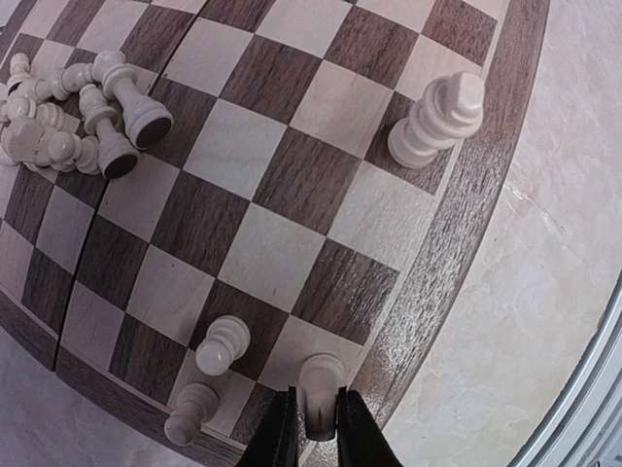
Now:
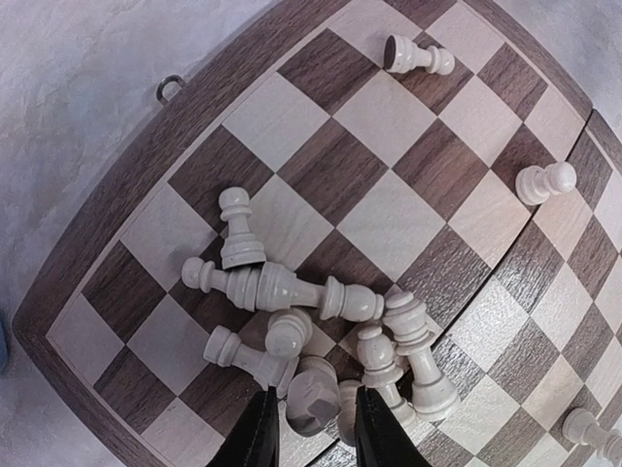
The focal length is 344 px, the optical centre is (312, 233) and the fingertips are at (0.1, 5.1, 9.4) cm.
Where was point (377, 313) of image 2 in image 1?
[86, 75]
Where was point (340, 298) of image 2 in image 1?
[58, 77]
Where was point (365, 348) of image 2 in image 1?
[81, 103]
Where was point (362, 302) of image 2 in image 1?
[74, 71]
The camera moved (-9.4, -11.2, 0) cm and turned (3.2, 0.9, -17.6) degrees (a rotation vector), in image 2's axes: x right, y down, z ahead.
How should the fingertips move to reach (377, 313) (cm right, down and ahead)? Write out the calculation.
Match in image 1: (86, 75)
Lens distortion: too large to triangulate
Estimated depth ~ 11.2 cm
Right of the camera = (x - centre x) * depth / focal length = (377 - 312) * 11.2 / 344 = 2.1 cm
Down from the camera = (y - centre y) * depth / focal length = (313 - 233) * 11.2 / 344 = 2.6 cm
Offset = (right, down, depth) - fingertips = (2.1, 2.6, 11.2) - (0.1, 5.1, 9.4) = (2.0, -2.5, 1.8) cm
Is that point where the fingertips would close? no
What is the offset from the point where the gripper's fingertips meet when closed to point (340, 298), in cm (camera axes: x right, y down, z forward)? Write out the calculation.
Match in image 1: (58, 77)
Lens distortion: too large to triangulate
Estimated depth ~ 11.0 cm
Right of the camera = (x - centre x) * depth / focal length = (340 - 312) * 11.0 / 344 = 0.9 cm
Down from the camera = (y - centre y) * depth / focal length = (298 - 233) * 11.0 / 344 = 2.1 cm
Offset = (right, down, depth) - fingertips = (0.9, 2.1, 11.0) - (0.1, 5.1, 9.4) = (0.8, -3.0, 1.6) cm
Is that point where the fingertips would close? no
